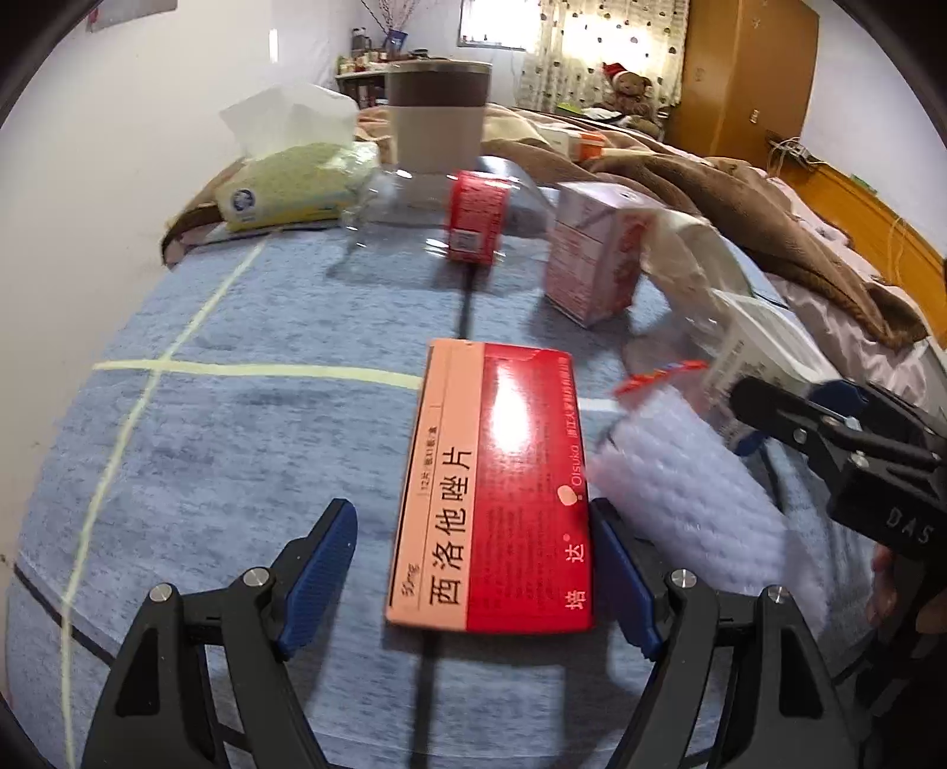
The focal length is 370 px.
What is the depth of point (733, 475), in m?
0.084
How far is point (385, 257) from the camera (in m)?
0.217
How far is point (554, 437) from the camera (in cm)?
12.1
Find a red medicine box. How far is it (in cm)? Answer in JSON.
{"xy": [497, 491], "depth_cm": 10.9}
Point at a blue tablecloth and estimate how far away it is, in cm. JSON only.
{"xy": [248, 450], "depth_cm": 12.8}
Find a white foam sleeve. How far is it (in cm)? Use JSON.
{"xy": [698, 503], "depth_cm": 8.1}
